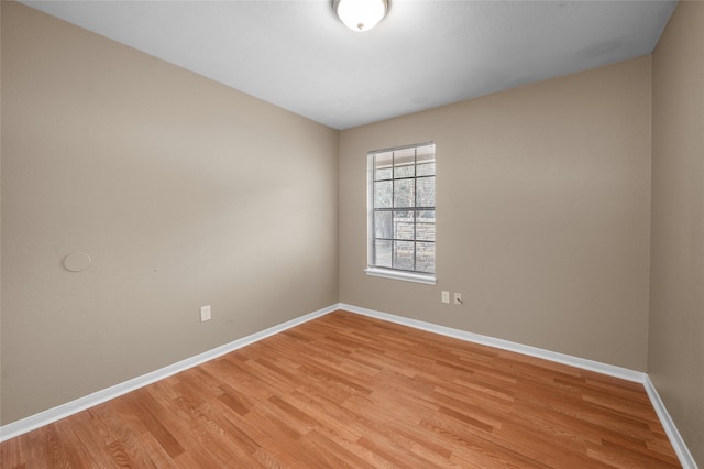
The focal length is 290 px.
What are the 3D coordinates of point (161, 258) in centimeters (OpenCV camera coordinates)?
(-150, 19, 228)

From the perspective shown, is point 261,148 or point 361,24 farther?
point 261,148

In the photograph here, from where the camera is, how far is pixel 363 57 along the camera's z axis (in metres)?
2.20

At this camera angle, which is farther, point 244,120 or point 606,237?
point 244,120

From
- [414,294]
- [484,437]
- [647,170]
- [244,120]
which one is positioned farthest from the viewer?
[414,294]

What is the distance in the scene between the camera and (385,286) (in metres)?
3.58

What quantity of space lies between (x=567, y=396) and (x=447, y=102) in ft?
9.00

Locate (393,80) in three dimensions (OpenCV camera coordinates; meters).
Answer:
(0.36, -1.36, 2.55)

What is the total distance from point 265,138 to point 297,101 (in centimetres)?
51

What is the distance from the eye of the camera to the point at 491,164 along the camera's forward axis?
280 centimetres

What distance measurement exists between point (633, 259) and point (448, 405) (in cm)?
179

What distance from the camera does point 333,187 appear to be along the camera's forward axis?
12.9 feet

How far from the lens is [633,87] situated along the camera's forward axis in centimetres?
217

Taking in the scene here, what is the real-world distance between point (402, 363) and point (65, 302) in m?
2.46

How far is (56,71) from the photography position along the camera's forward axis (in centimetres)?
179

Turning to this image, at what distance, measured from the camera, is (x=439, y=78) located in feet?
8.21

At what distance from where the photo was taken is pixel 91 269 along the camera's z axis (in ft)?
6.38

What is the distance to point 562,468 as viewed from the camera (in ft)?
4.69

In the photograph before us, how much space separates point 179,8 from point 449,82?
6.76 ft

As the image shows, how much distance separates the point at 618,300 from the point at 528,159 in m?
1.33

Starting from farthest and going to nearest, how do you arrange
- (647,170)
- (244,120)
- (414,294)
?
(414,294), (244,120), (647,170)

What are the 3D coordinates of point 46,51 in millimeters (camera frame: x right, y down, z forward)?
(-1854, -1112, 1754)

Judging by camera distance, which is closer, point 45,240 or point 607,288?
point 45,240
